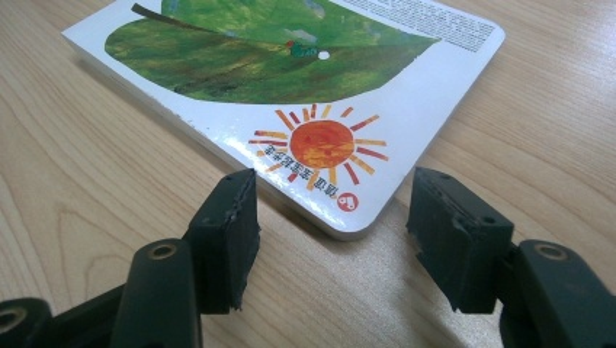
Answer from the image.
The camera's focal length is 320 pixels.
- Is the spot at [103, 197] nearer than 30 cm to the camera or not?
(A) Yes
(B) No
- A
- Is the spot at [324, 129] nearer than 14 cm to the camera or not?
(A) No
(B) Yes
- B
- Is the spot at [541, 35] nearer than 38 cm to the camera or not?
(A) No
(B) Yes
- B
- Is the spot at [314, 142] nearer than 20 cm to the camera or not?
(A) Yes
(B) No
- A
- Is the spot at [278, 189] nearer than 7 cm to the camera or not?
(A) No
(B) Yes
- A
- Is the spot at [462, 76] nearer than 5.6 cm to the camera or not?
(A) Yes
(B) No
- B
